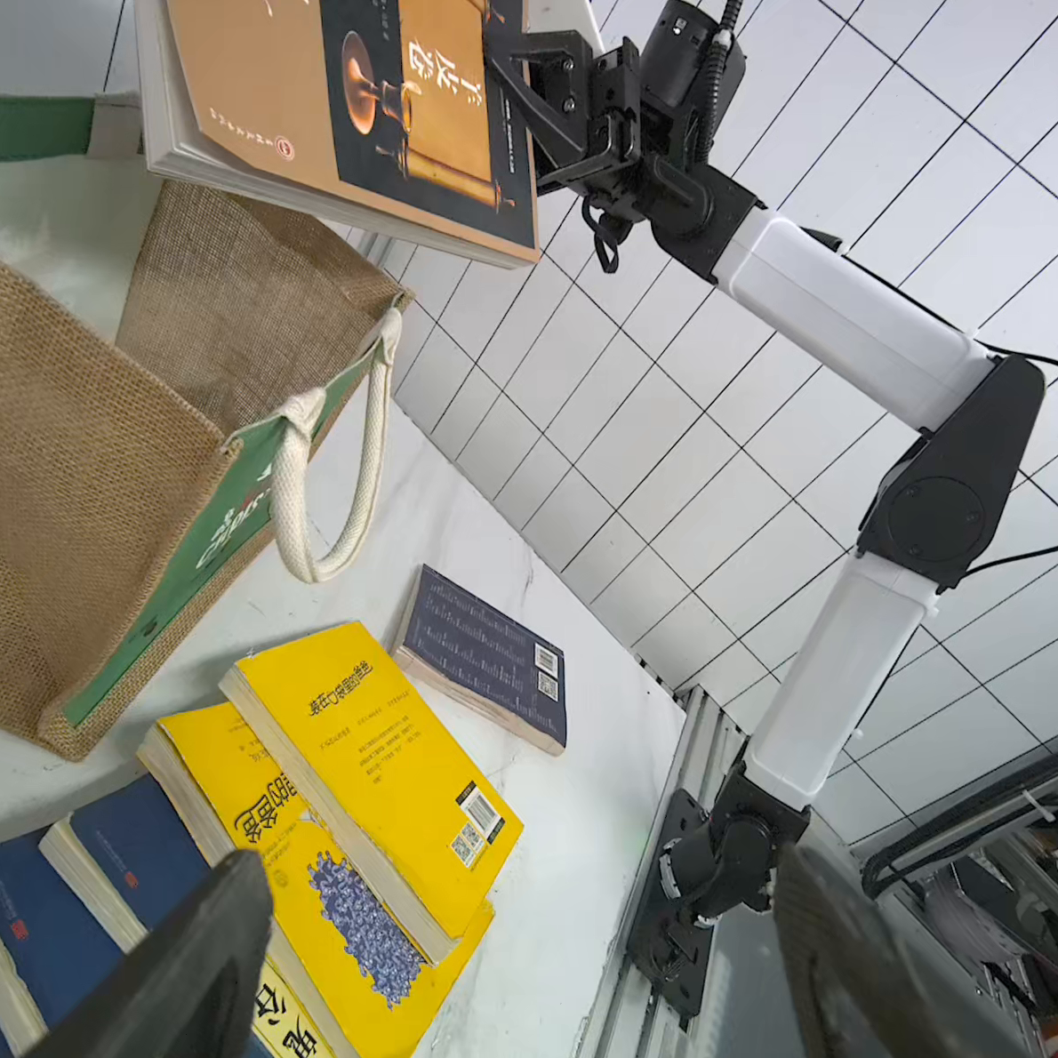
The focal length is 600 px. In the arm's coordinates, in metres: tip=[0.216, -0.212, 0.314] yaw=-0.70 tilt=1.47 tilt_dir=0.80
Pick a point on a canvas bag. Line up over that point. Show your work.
Canvas bag: at (9, 491)
Going straight down, the gripper lands: below the image
Gap right in the image ~ -0.152 m
Gap up in the image ~ 0.159 m
Image right, in the arm's axes = (cos(yaw), sin(yaw)) = (cos(-0.70), sin(-0.70)) = (0.765, -0.644)
Image up, in the arm's axes = (-sin(yaw), cos(yaw)) = (0.644, 0.765)
Move = gap right * image right + gap up * image up = -0.152 * (0.765, -0.644) + 0.159 * (0.644, 0.765) = (-0.014, 0.220) m
New position = tip + move = (0.216, -0.212) + (-0.014, 0.220) = (0.202, 0.008) m
Distance to move = sqrt((-0.014)**2 + 0.220**2) = 0.220 m
Lined up before moving (within 0.02 m)? 0.220 >= 0.02, so no
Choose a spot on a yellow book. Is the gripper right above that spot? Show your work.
Yellow book: at (370, 990)
Going straight down, the gripper lands: below the image
Gap right in the image ~ 0.087 m
Gap up in the image ~ 0.084 m
Image right, in the arm's axes = (cos(yaw), sin(yaw)) = (cos(-0.70), sin(-0.70)) = (0.765, -0.644)
Image up, in the arm's axes = (-sin(yaw), cos(yaw)) = (0.644, 0.765)
Move = gap right * image right + gap up * image up = 0.087 * (0.765, -0.644) + 0.084 * (0.644, 0.765) = (0.121, 0.008) m
New position = tip + move = (0.216, -0.212) + (0.121, 0.008) = (0.337, -0.204) m
Distance to move = sqrt(0.121**2 + 0.008**2) = 0.121 m
Lined up (within 0.02 m)? 0.121 >= 0.02, so no
